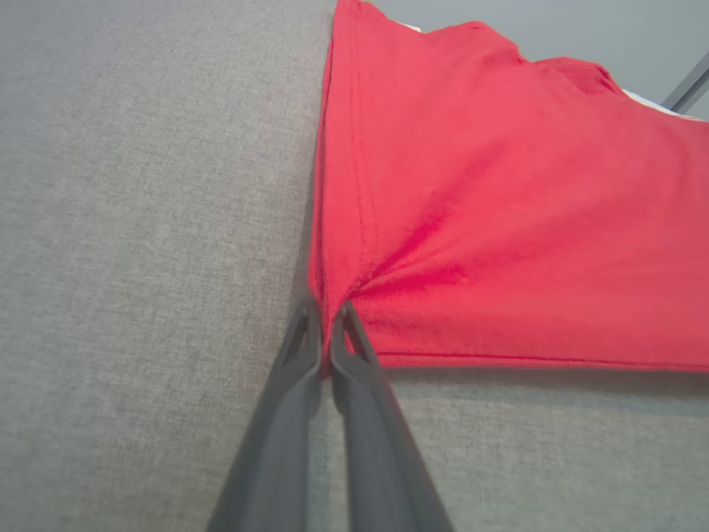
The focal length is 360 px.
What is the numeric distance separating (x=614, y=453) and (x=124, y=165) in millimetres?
217

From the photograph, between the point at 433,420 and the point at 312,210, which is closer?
the point at 433,420

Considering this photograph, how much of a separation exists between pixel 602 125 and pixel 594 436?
0.221 m

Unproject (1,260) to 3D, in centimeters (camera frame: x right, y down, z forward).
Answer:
(-11.6, -0.2, 10.9)

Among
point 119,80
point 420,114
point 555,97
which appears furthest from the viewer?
point 555,97

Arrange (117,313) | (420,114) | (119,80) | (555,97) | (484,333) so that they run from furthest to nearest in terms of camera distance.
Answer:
(555,97)
(420,114)
(119,80)
(484,333)
(117,313)

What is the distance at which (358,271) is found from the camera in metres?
0.125

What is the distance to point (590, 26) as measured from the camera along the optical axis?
0.589 meters

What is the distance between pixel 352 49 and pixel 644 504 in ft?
0.895

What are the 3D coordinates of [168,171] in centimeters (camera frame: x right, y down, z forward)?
(-7.7, -3.9, 14.5)

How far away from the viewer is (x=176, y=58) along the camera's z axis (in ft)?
0.642

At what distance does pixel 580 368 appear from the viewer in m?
0.146

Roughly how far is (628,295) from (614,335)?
30 millimetres

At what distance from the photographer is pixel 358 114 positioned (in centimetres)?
19.5

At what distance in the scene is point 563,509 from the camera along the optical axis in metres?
0.122

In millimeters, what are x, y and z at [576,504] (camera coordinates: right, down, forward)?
(73, 79, 124)

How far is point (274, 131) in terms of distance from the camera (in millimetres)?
176

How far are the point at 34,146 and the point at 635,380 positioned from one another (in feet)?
0.859

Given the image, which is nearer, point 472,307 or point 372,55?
point 472,307

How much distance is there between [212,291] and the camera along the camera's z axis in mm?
122

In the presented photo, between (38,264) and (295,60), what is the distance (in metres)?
0.186

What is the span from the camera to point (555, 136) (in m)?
0.233
